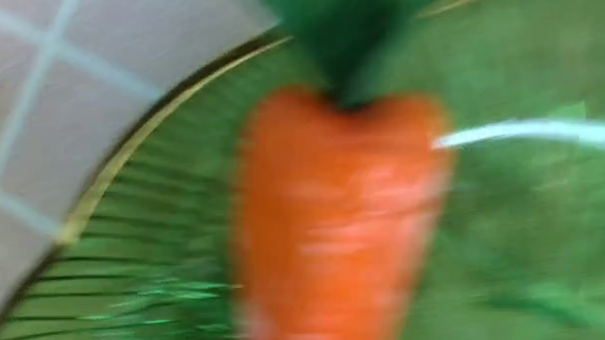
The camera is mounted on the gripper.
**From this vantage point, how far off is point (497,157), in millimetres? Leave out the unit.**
250

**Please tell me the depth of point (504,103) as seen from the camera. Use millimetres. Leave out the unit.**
252

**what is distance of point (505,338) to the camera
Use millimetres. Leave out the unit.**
248

